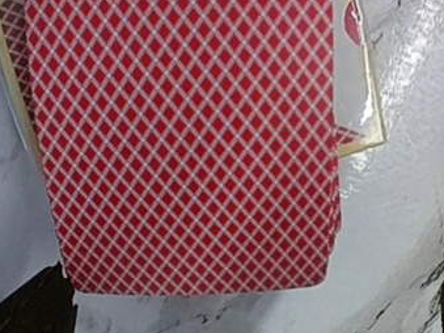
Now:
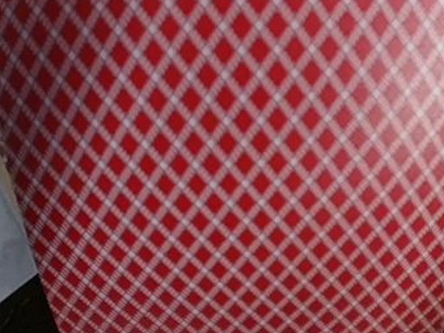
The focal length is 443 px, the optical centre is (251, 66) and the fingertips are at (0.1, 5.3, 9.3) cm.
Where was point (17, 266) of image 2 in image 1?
[2, 183]
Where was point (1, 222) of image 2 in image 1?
out of view
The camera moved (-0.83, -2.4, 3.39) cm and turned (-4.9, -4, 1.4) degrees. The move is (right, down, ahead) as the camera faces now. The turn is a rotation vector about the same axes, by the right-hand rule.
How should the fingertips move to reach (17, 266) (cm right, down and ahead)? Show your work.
Same point in image 1: (2, 183)
Lens distortion: too large to triangulate
Estimated depth ≈ 9.6 cm
Right of the camera ≈ -6.1 cm
Down from the camera ≈ 5.2 cm
Offset = (right, down, depth) − fingertips = (-6.1, 5.2, 9.6) − (0.1, 5.3, 9.3) = (-6.2, -0.1, 0.3) cm
Between the fingers? no
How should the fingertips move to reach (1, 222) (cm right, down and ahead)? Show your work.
Same point in image 1: out of view, so can't triangulate
Estimated depth ≈ 9.3 cm
Right of the camera ≈ -6.2 cm
Down from the camera ≈ 3.9 cm
Offset = (right, down, depth) − fingertips = (-6.2, 3.9, 9.3) − (0.1, 5.3, 9.3) = (-6.3, -1.4, 0.0) cm
Between the fingers? no
